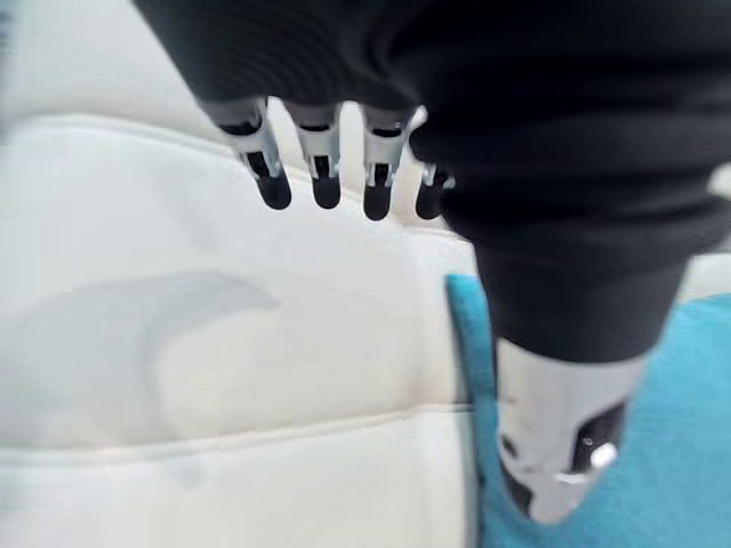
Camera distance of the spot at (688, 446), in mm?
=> 277 mm
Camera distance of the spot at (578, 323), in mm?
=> 60 mm
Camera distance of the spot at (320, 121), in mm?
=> 113 mm
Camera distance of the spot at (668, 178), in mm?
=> 44 mm
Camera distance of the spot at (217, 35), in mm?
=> 60 mm
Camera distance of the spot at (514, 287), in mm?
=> 61 mm
